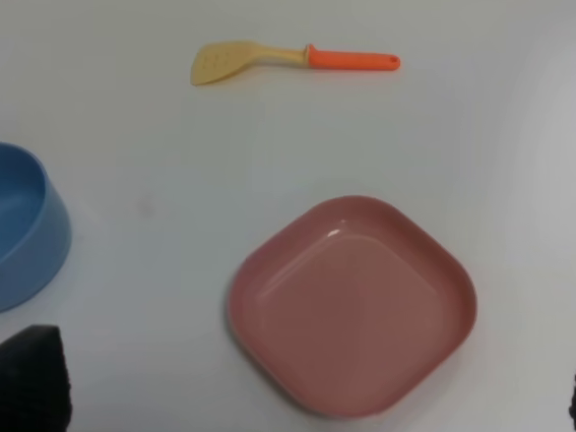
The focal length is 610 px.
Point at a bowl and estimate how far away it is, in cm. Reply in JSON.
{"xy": [27, 258], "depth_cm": 39.0}
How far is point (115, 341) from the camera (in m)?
0.40
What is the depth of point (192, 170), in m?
0.47
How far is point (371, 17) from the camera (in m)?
0.56
